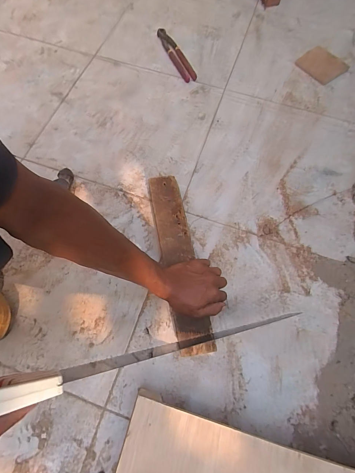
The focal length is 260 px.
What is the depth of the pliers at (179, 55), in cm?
77.6
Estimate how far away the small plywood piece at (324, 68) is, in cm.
76.3
